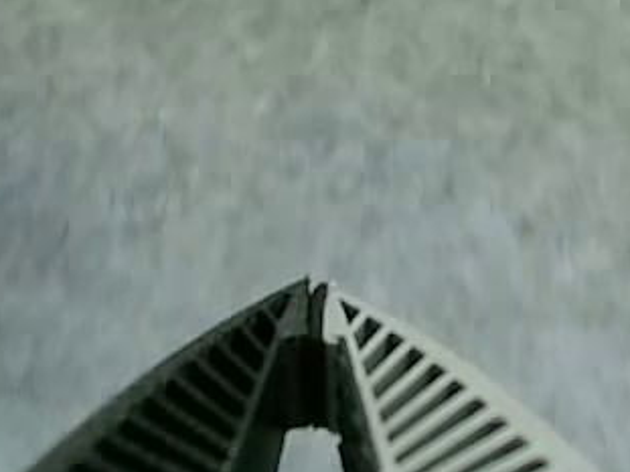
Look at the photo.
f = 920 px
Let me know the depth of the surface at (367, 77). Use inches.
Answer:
11
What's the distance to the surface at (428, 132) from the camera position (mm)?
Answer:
283
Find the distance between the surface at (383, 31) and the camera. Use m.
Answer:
0.29
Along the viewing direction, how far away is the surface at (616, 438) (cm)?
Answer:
25
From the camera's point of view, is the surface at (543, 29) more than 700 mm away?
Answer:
no
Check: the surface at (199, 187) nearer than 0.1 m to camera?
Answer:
no
